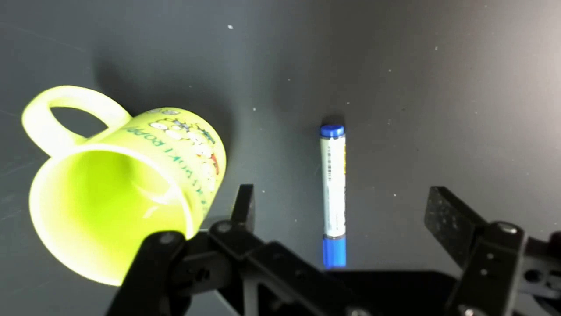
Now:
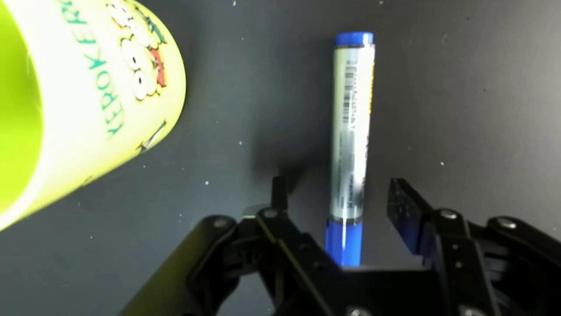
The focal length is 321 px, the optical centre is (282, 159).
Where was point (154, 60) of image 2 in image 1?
[213, 161]
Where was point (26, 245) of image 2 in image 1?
hidden
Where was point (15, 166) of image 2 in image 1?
[136, 226]
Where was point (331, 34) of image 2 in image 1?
[317, 122]
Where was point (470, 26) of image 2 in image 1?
[406, 114]
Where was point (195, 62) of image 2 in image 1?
[231, 145]
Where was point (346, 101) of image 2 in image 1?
[329, 169]
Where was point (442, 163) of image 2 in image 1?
[395, 196]
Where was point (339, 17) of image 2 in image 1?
[322, 113]
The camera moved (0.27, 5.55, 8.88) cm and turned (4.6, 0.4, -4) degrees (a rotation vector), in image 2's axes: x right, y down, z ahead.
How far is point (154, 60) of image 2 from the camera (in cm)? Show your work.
Match in image 1: (213, 161)
Lens distortion: small
Corrected for the turn = (213, 161) rotated by (-4.6, -0.4, 4) degrees = (210, 182)
Parallax in y = 182 - 60 = 122 px
Pixels from centre = 182 - 159 = 23 px
Depth = (focal length * move down - pixels from centre * move ahead) / parallax = (321 * 5.55 - 23 * 8.88) / 122 = (1781.55 - 204.24) / 122 = 1577.31 / 122 = 12.9 cm
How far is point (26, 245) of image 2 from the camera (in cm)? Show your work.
Match in image 1: hidden, so can't triangulate
Estimated depth ≈ 19.8 cm
